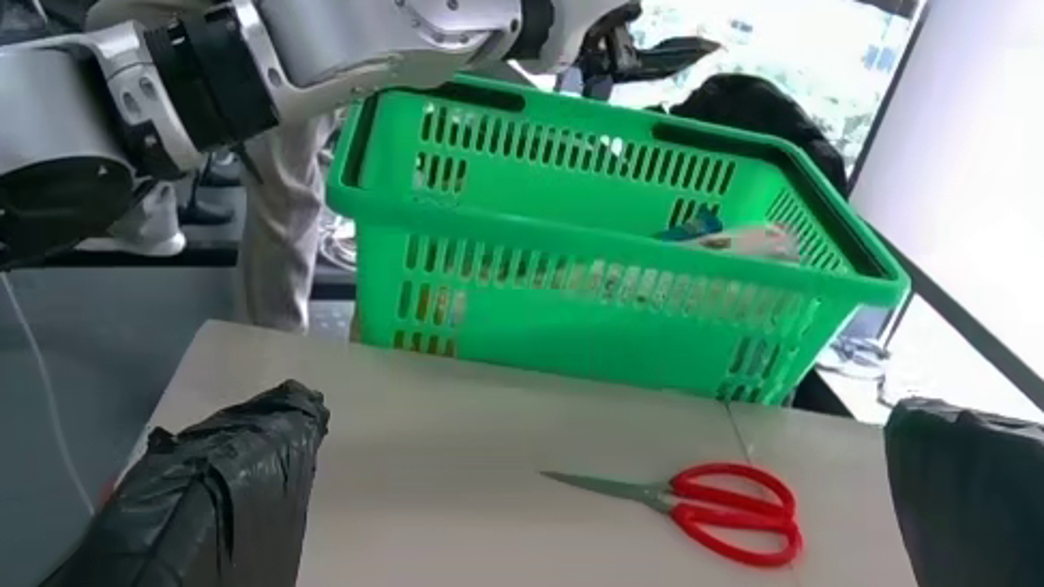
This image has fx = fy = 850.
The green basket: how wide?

About 0.365 m.

